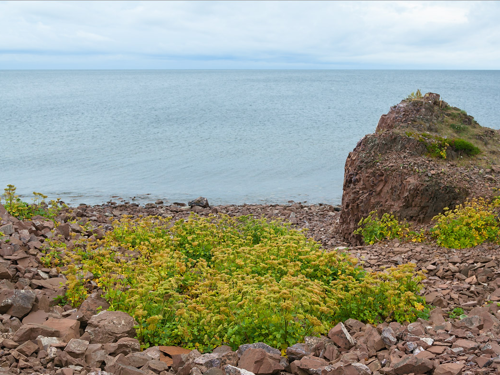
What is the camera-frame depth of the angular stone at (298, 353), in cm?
517.2
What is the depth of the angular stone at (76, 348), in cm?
532.0
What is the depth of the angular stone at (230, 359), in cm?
501.6
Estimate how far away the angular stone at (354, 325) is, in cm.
621.1
